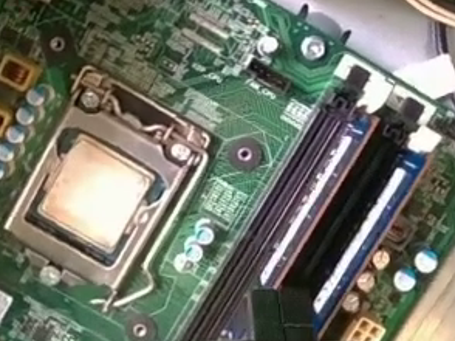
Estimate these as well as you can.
**To move the processor socket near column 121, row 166 farther from the frame's centre, would a left or right pan of the camera help?**
right

**Measured horizontally, which side edge of the photo is a shorter distance from the processor socket: right or left?**
left

